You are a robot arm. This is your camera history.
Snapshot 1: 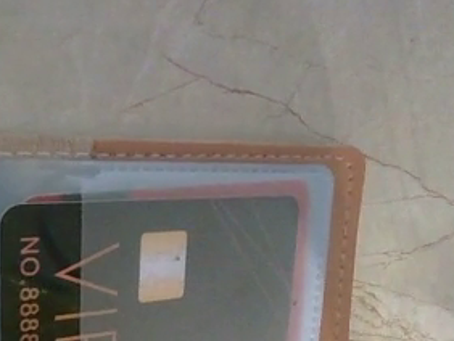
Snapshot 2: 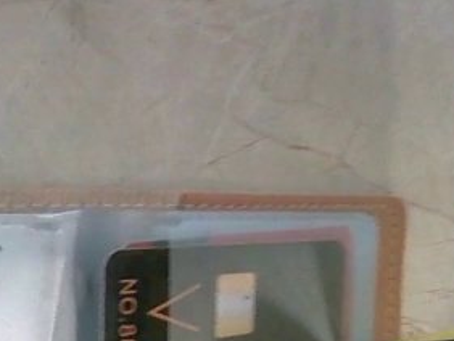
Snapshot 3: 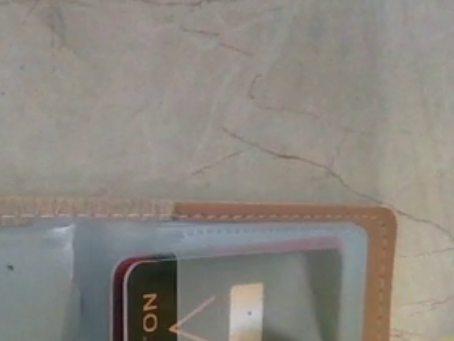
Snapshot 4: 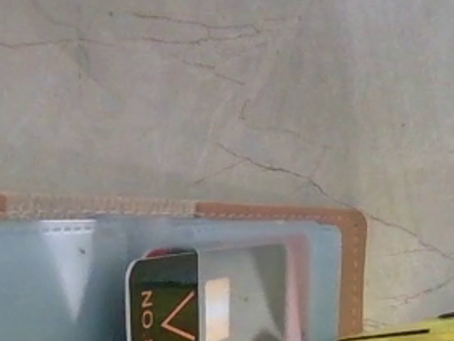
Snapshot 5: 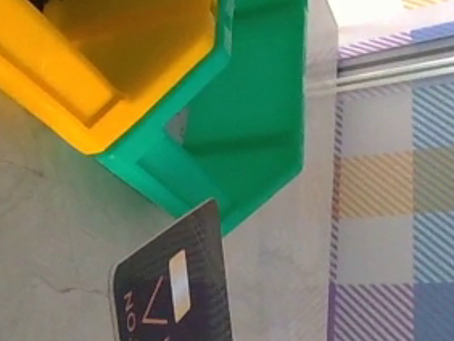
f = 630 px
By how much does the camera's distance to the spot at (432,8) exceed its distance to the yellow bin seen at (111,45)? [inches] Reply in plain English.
Behind the yellow bin seen at (111,45), at a greater camera distance, sits the spot at (432,8), by 21.7in.
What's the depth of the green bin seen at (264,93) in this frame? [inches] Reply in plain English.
The green bin seen at (264,93) has a depth from the camera of 15.1in.
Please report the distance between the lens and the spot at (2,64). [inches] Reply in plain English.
From the lens, the spot at (2,64) is about 8.3in away.
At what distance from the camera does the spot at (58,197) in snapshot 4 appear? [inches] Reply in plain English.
The spot at (58,197) in snapshot 4 sits 4.5in from the camera.
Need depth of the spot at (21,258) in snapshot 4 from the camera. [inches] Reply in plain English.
From where the picture was taken, the spot at (21,258) in snapshot 4 is about 3.5in away.
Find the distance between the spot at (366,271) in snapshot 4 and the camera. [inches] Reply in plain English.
Looking through the camera, the spot at (366,271) in snapshot 4 is about 6.5in away.
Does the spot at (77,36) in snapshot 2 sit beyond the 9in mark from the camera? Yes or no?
No
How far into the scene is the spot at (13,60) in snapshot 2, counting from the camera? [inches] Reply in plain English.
The z-distance from the camera to the spot at (13,60) in snapshot 2 is 3.8in.
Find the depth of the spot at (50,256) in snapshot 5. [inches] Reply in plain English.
The spot at (50,256) in snapshot 5 appears at a camera distance of 10.7in.
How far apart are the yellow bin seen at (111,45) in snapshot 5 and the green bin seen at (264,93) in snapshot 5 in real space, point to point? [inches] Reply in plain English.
The yellow bin seen at (111,45) in snapshot 5 and the green bin seen at (264,93) in snapshot 5 are 5.2in apart.
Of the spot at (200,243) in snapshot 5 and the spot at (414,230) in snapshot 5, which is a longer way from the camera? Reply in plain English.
Of the spot at (200,243) in snapshot 5 and the spot at (414,230) in snapshot 5, the one sitting further away is the spot at (414,230) in snapshot 5.
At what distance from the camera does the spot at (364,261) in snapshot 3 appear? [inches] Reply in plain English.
Judging by eye, the spot at (364,261) in snapshot 3 is 5.3in from the camera.
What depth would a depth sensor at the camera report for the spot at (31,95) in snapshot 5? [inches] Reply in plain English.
The spot at (31,95) in snapshot 5 sits 8.9in from the camera.
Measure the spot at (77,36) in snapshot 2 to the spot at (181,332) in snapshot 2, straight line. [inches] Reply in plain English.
Measured in 3D, the distance from the spot at (77,36) in snapshot 2 to the spot at (181,332) in snapshot 2 is 2.0in.
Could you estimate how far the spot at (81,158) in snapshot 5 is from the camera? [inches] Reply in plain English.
The camera sees the spot at (81,158) in snapshot 5 at a depth of 11.9in.
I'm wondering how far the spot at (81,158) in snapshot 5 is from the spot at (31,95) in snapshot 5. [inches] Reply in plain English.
The estimated distance from the spot at (81,158) in snapshot 5 to the spot at (31,95) in snapshot 5 is 3.2in.
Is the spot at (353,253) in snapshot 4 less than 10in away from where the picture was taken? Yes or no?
Yes
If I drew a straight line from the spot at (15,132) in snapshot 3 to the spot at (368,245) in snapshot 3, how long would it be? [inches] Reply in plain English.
From the spot at (15,132) in snapshot 3 to the spot at (368,245) in snapshot 3 it is 3.1in.
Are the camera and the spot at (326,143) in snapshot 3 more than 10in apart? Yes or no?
No
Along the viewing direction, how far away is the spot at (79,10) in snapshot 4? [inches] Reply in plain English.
The depth of the spot at (79,10) in snapshot 4 is 4.6in.
